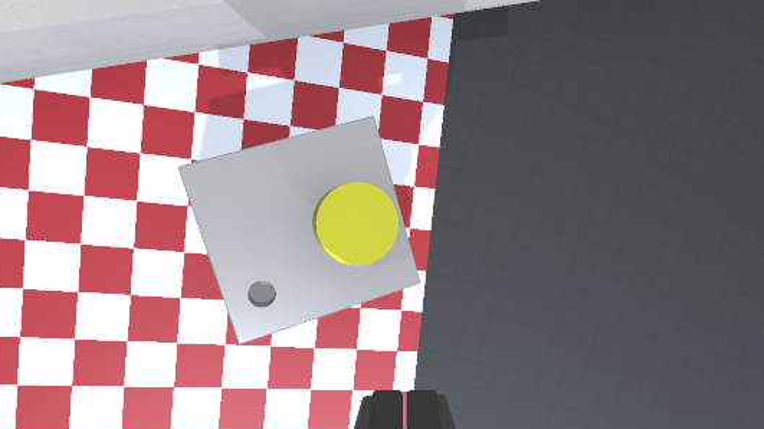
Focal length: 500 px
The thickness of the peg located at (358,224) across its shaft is 1.1 in.
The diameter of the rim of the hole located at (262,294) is 0.4 in.
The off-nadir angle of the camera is 13°.
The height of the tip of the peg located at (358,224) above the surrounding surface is 0.5 in.
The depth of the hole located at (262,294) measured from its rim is 0.4 in.
